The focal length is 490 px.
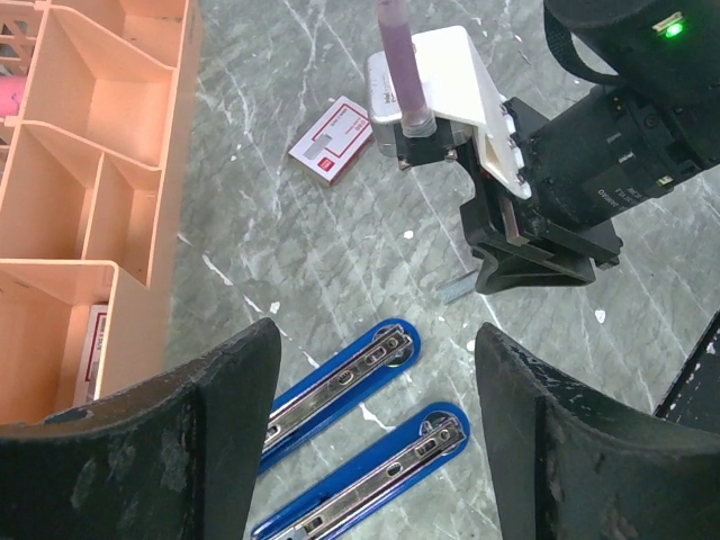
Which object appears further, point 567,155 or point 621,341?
point 621,341

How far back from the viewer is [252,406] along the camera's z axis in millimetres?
121

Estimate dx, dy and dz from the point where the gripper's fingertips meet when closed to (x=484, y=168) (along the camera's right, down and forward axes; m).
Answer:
(0.048, -0.062, 0.055)

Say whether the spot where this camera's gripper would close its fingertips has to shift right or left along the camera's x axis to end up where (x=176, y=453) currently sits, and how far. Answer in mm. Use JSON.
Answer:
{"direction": "left", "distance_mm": 35}

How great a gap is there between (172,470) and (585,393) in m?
0.074

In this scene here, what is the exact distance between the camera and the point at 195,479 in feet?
0.289

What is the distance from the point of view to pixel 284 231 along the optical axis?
0.362m

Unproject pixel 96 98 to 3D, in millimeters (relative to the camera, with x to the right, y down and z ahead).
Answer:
(-184, -120, 352)

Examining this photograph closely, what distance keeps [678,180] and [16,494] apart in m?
0.236

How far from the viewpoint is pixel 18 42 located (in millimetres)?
327

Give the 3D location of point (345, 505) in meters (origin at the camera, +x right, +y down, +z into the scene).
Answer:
(-0.008, 0.147, 0.301)

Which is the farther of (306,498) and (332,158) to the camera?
(332,158)

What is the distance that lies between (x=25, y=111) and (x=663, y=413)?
452mm

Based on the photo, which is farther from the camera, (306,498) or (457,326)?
(457,326)

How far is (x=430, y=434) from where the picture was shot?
31.0 centimetres

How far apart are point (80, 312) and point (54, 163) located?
95 millimetres

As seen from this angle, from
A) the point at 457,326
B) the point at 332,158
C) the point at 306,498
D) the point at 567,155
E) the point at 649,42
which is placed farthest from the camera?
the point at 332,158

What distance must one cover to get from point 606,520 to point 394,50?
14.7 centimetres

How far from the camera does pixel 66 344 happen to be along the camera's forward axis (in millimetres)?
321

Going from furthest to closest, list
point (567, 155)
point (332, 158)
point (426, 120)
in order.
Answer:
point (332, 158), point (567, 155), point (426, 120)

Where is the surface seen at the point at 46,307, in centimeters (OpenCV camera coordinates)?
(-18.6, 2.3, 30.1)

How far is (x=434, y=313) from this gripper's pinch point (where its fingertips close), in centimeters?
20.8

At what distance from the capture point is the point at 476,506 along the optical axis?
1.023 ft

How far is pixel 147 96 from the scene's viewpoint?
35.6 centimetres

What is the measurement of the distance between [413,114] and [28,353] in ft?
0.823

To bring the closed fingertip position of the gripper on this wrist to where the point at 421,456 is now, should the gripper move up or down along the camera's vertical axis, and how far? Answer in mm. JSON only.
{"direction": "down", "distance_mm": 100}

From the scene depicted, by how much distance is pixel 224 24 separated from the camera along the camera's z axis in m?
0.415
